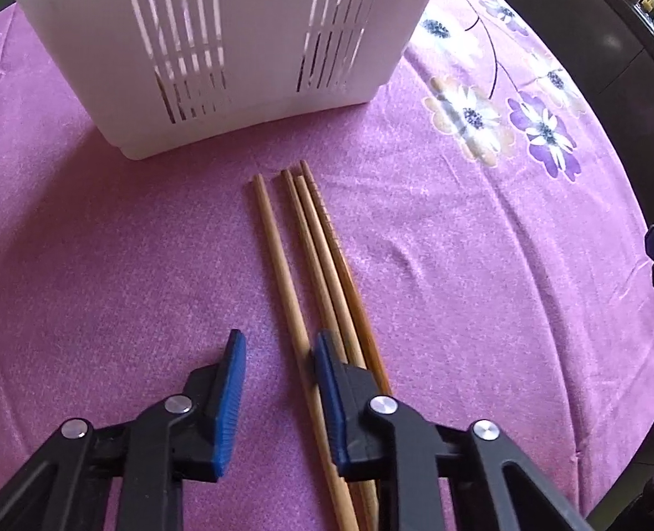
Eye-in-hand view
From this vantage point, how far off is the white slotted utensil holder at column 227, row 5, in millimetres? Answer in JSON.
=> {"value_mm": 74}
From this vantage point, how far off is the point at column 454, row 73, in millimetres? Answer in JSON.
=> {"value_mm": 185}
From this vantage point, how far off is the point at column 194, row 421, in millimetres? Answer in JSON.
=> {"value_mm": 74}
